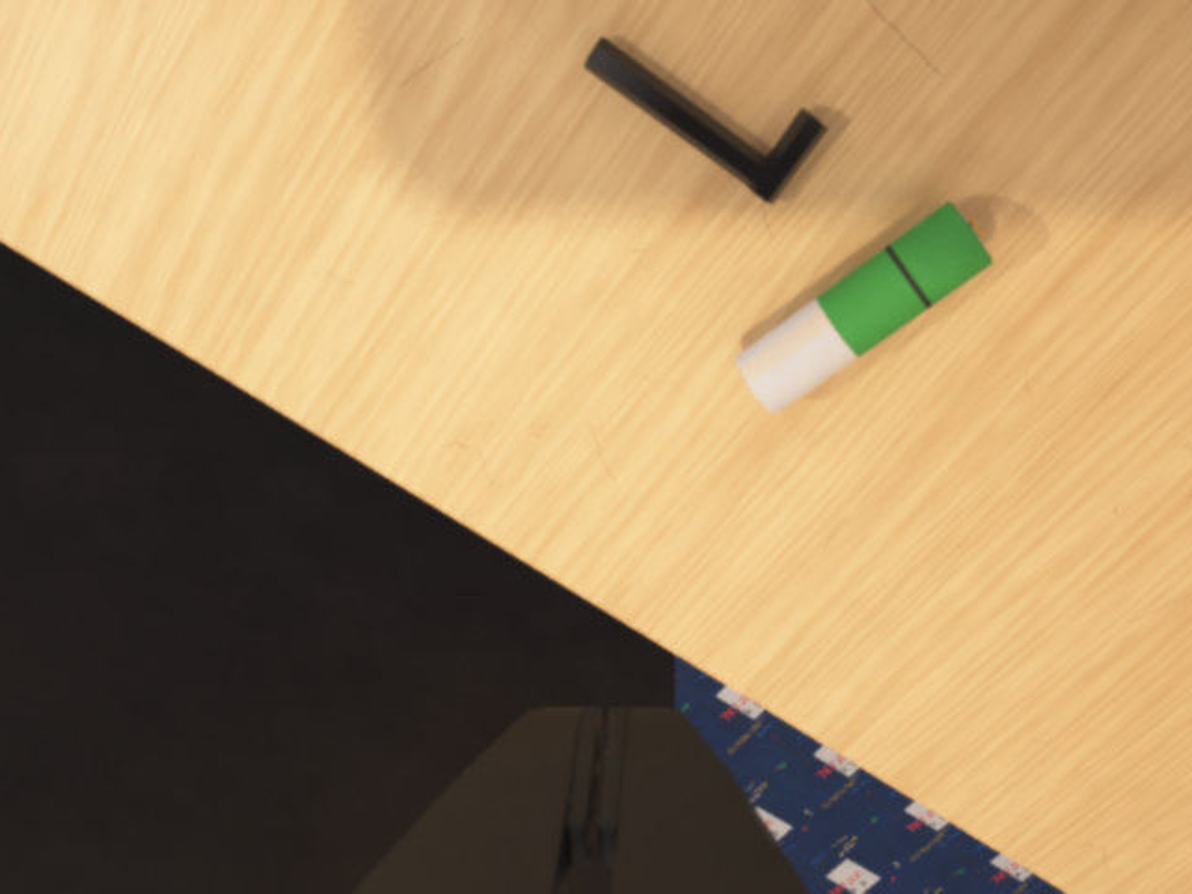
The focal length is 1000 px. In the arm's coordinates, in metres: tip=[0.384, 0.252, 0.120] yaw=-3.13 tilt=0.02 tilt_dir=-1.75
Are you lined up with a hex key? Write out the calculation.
Hex key: pixel (708, 129)
Spot straight below the gripper: (643, 378)
Gap right in the image ≈ 0.013 m
Gap up in the image ≈ 0.051 m
Image right, in the arm's axes = (cos(yaw), sin(yaw)) = (cos(-3.13), sin(-3.13)) = (-1.000, -0.012)
Image up, in the arm's axes = (-sin(yaw), cos(yaw)) = (0.012, -1.000)
Move = gap right · image right + gap up · image up = 0.013 · (-1.000, -0.012) + 0.051 · (0.012, -1.000) = (-0.012, -0.051) m
Target = tip + move = (0.384, 0.252) + (-0.012, -0.051) = (0.372, 0.201) m
Distance to move = √((-0.012)² + (-0.051)²) = 0.052 m
Lined up (within 0.02 m)? 0.052 ≥ 0.02, so no
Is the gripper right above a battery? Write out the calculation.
Battery: pixel (865, 308)
Spot straight below the gripper: (643, 378)
Gap right in the image ≈ 0.041 m
Gap up in the image ≈ 0.020 m
Image right, in the arm's axes = (cos(yaw), sin(yaw)) = (cos(-3.13), sin(-3.13)) = (-1.000, -0.012)
Image up, in the arm's axes = (-sin(yaw), cos(yaw)) = (0.012, -1.000)
Move = gap right · image right + gap up · image up = 0.041 · (-1.000, -0.012) + 0.020 · (0.012, -1.000) = (-0.041, -0.020) m
Target = tip + move = (0.384, 0.252) + (-0.041, -0.020) = (0.343, 0.232) m
Distance to move = √((-0.041)² + (-0.020)²) = 0.046 m
Lined up (within 0.02 m)? 0.046 ≥ 0.02, so no
